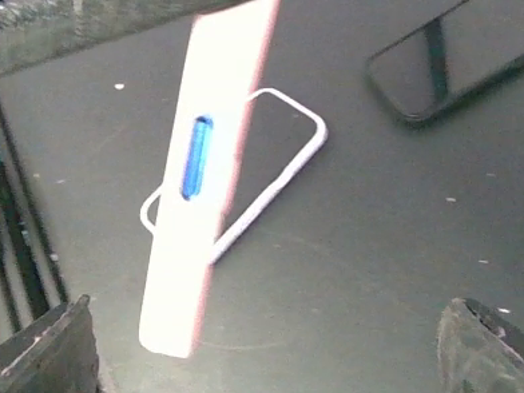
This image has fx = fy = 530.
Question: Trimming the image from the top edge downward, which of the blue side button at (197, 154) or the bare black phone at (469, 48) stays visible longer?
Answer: The blue side button

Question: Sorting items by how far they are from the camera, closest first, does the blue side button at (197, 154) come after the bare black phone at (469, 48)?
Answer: No

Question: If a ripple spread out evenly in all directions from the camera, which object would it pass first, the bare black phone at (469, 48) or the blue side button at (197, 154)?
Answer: The blue side button

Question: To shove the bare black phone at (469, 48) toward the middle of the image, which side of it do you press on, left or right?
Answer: Right

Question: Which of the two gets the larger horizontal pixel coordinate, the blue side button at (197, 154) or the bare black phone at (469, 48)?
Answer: The bare black phone

